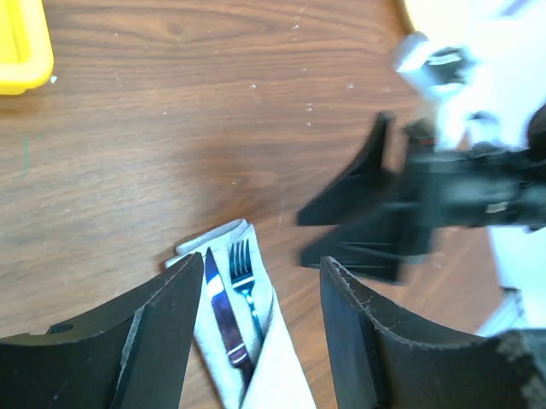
est. distance the spot at x=359, y=287 to the spot at x=432, y=98 (centimetres):
16.4
farther from lens, the spot at x=197, y=49 or the spot at x=432, y=98:
spot at x=197, y=49
camera depth of the spot at x=227, y=108 (centimetres):
35.0
